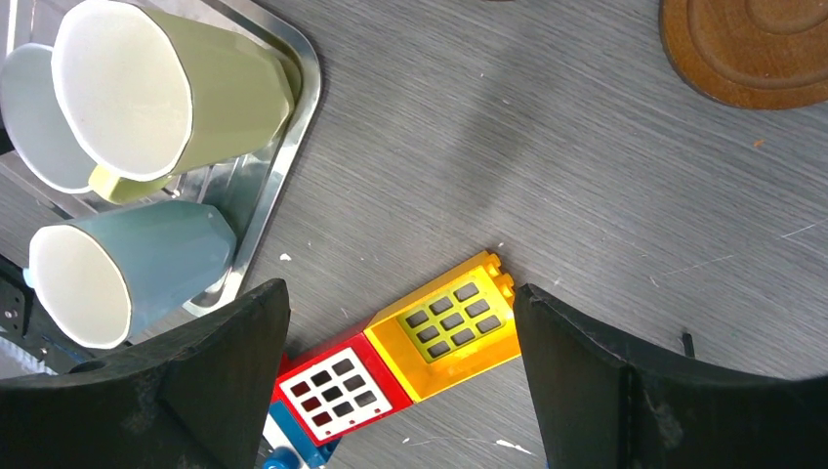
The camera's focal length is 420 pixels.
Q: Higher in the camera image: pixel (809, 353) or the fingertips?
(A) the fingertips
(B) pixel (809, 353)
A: (A)
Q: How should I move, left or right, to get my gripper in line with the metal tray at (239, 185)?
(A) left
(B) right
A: (A)
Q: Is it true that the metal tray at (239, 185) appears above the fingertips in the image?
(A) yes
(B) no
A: (A)
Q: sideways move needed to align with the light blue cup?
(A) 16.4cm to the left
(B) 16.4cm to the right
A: (A)
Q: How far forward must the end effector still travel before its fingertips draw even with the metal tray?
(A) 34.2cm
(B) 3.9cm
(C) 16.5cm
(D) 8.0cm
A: (C)
